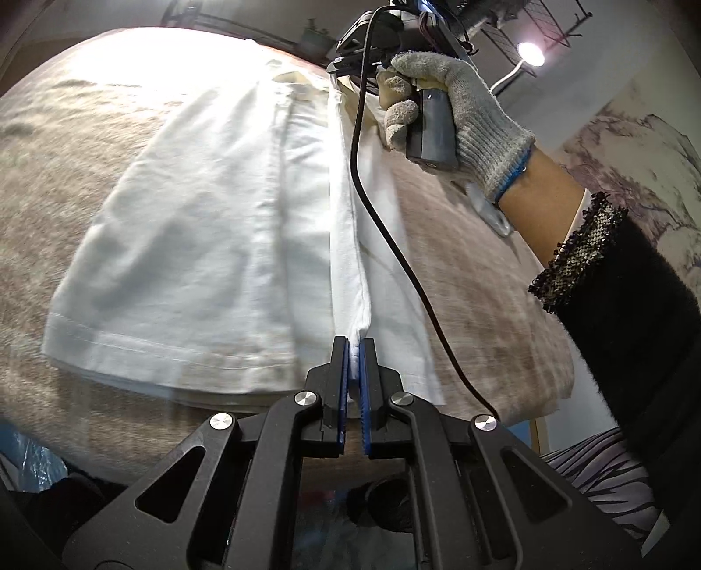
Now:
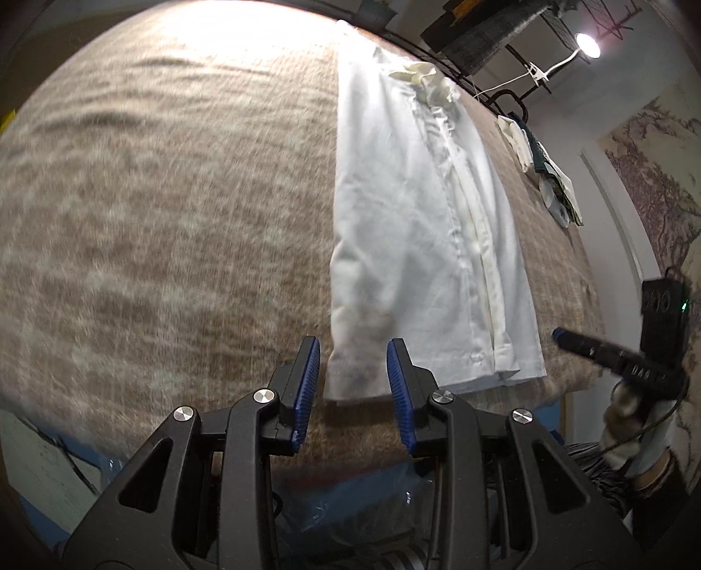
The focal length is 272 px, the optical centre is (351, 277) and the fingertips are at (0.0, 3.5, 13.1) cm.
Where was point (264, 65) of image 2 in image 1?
[145, 80]
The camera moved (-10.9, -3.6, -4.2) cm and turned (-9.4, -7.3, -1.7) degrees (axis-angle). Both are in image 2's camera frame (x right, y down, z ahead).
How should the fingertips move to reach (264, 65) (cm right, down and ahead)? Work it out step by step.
Same point in image 1: (145, 80)
Lens distortion: too large to triangulate
Depth by eye ~ 19.0 cm
Right of the camera ~ -8.3 cm
Down from the camera ~ -20.3 cm
Offset = (right, down, depth) - fingertips = (-8.3, -20.3, 19.0) - (0.0, 3.5, 13.1) = (-8.3, -23.8, 5.9) cm
Between the fingers? no
